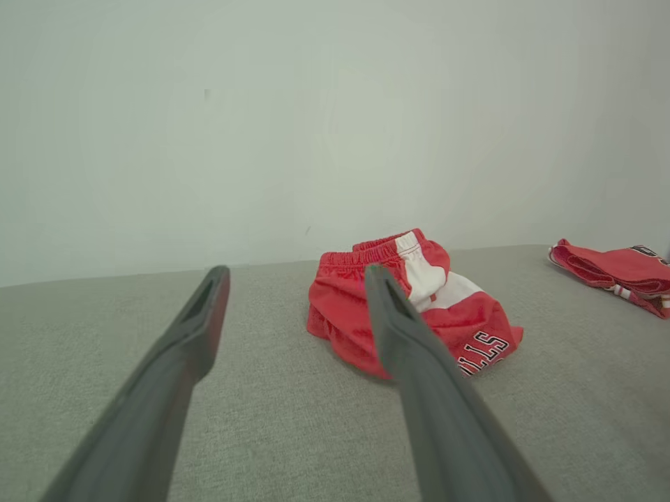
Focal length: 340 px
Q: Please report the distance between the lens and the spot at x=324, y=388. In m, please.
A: In this image, the depth of the spot at x=324, y=388 is roughly 0.264 meters.
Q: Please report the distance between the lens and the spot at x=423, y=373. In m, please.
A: In this image, the depth of the spot at x=423, y=373 is roughly 0.074 meters.
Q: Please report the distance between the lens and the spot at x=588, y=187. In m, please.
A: In this image, the depth of the spot at x=588, y=187 is roughly 0.875 meters.
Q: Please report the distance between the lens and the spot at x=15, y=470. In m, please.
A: In this image, the depth of the spot at x=15, y=470 is roughly 0.178 meters.
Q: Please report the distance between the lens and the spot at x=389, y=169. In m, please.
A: In this image, the depth of the spot at x=389, y=169 is roughly 0.673 meters.
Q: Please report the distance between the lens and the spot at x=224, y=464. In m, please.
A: In this image, the depth of the spot at x=224, y=464 is roughly 0.203 meters.
